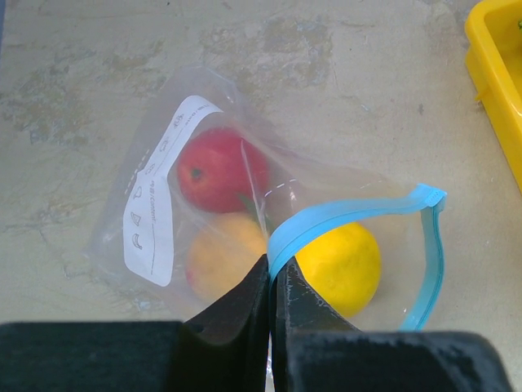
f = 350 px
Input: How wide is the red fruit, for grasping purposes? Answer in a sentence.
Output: The red fruit is approximately 7.0cm in width.
